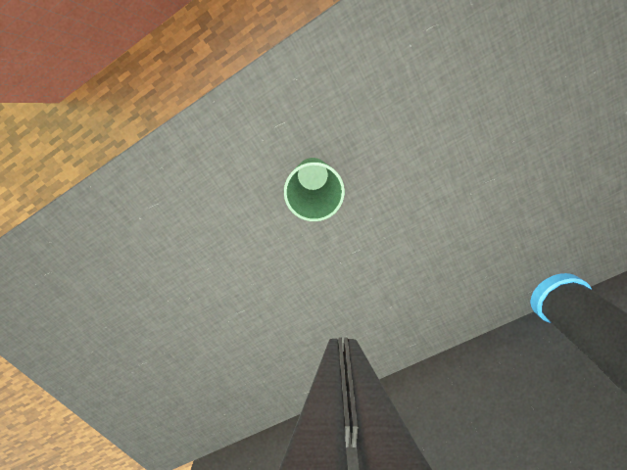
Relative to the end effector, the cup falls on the left.
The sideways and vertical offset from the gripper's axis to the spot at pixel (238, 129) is 12.1 centimeters to the left and 5.1 centimeters up.
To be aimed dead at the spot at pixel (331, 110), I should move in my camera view up.
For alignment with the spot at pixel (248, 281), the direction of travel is left.
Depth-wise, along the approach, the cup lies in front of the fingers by 35.2 centimeters.
